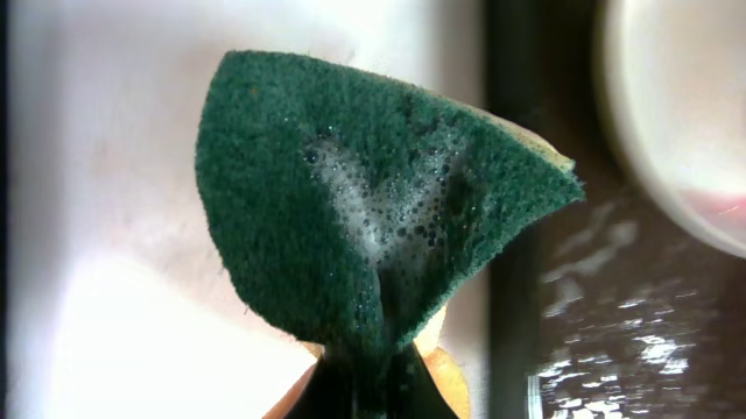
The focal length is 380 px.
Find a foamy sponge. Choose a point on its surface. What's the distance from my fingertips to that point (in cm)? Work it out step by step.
Where the fingertips would meet: at (369, 344), depth ≈ 9.5 cm
Foamy sponge: at (349, 199), depth ≈ 8.2 cm
Ahead = object depth - fingertip depth = 8.2 - 9.5 = -1.3 cm
Right of the fingertips ≈ -0.4 cm
Down from the fingertips ≈ -3.6 cm
Straight-line distance = √(ahead² + right² + down²) = √((-1.3)² + (-0.4)² + (-3.6)²) = 3.8 cm
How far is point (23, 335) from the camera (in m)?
0.133
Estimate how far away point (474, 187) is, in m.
0.080
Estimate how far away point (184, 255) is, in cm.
14.0
